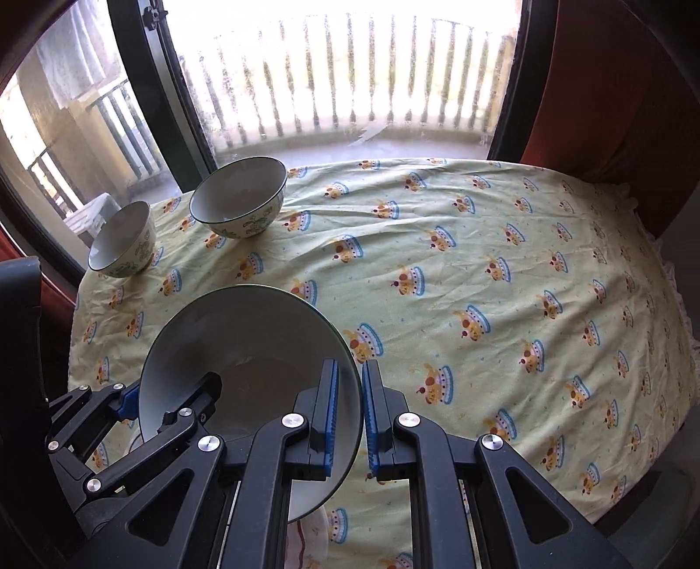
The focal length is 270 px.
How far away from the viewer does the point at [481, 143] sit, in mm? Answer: Around 549 mm
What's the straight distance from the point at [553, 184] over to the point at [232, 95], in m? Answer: Around 0.679 m
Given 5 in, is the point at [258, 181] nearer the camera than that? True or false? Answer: False
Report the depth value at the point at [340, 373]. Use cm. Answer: Around 11.4 cm
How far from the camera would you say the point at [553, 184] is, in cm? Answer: Around 37.3 cm
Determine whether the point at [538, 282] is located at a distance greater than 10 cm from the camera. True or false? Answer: True
